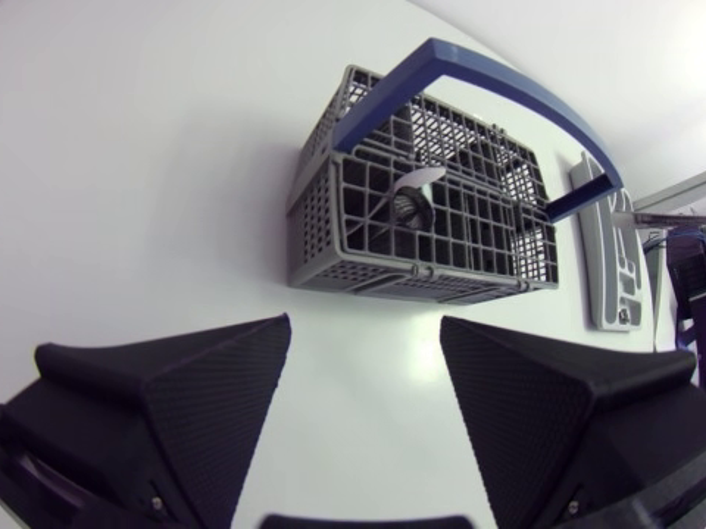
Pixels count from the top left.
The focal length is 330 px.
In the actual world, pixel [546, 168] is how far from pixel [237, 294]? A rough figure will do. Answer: My estimate is 0.57 m.
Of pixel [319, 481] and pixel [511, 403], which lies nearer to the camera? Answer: Closer: pixel [511, 403]
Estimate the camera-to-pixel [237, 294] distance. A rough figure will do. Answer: Its depth is about 0.26 m.
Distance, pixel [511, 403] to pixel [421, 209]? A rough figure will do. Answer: roughly 0.15 m
